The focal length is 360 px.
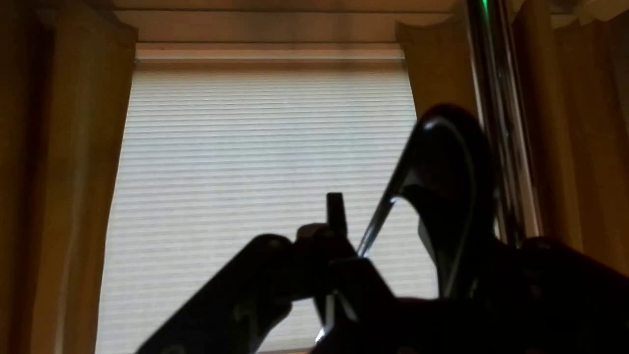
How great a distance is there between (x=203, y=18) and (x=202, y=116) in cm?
34.6

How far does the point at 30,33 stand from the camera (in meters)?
0.939

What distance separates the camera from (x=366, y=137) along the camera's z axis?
112.8 cm

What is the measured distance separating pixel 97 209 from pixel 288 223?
500mm

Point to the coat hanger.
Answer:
(449, 152)

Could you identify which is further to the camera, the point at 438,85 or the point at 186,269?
the point at 438,85

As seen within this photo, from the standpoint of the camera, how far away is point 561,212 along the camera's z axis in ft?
3.325

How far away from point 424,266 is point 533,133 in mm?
517

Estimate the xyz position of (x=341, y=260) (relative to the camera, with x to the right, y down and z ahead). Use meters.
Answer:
(0.007, 0.024, 0.103)

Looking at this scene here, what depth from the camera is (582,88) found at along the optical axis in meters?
1.163

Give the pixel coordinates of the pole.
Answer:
(501, 99)

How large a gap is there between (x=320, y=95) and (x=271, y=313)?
1071 mm

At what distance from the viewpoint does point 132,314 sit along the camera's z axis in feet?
3.085

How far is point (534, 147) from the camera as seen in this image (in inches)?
42.65

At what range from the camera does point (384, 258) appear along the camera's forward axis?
1056 millimetres

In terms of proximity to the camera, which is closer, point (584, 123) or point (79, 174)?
point (79, 174)

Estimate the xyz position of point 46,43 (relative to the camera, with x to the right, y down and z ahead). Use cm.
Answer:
(-74.7, -37.4, 99.9)

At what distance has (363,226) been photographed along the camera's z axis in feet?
3.489

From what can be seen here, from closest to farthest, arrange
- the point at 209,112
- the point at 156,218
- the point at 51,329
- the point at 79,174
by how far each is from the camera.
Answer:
1. the point at 51,329
2. the point at 79,174
3. the point at 156,218
4. the point at 209,112
